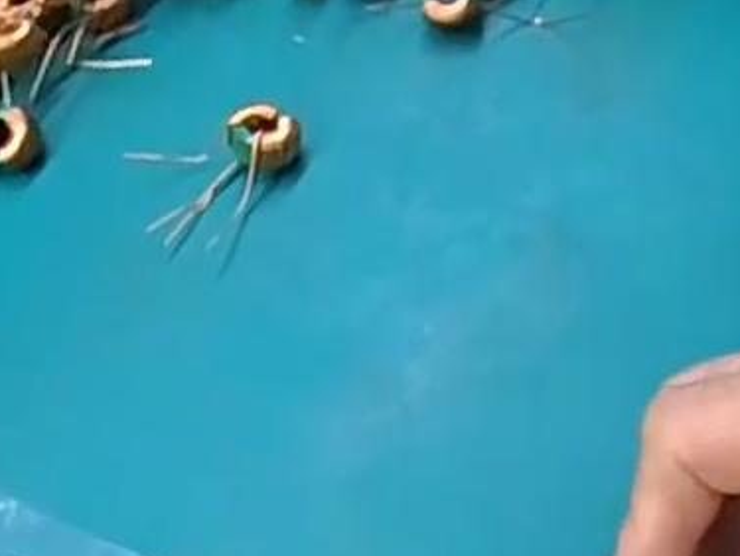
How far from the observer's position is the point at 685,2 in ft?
1.396

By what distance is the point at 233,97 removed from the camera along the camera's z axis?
0.429 meters

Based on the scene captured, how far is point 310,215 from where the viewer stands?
15.93 inches

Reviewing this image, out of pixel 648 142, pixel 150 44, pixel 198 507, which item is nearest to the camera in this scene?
pixel 198 507

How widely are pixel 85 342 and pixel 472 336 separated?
0.374 feet

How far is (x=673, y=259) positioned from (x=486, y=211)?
5.9 cm

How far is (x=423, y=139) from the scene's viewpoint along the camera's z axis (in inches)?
16.32

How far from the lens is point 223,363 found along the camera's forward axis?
1.256 feet

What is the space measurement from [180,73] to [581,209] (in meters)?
0.142

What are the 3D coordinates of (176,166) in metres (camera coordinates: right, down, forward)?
(-0.061, -0.035, 0.414)

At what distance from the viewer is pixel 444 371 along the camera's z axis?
0.375 meters

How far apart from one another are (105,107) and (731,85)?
0.202 meters

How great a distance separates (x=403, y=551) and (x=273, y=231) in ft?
0.360

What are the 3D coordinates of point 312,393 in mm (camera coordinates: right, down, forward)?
(-16, 33, 378)

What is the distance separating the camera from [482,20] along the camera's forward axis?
1.416 feet

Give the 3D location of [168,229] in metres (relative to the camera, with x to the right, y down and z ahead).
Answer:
(-0.062, -0.015, 0.404)

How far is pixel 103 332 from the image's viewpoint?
390mm

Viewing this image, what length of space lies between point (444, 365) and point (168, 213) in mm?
100

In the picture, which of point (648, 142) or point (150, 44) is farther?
point (150, 44)

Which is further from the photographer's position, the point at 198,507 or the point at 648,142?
the point at 648,142

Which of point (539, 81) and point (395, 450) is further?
point (539, 81)

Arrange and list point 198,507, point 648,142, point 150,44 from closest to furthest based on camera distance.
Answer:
1. point 198,507
2. point 648,142
3. point 150,44

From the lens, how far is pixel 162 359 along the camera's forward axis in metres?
0.384
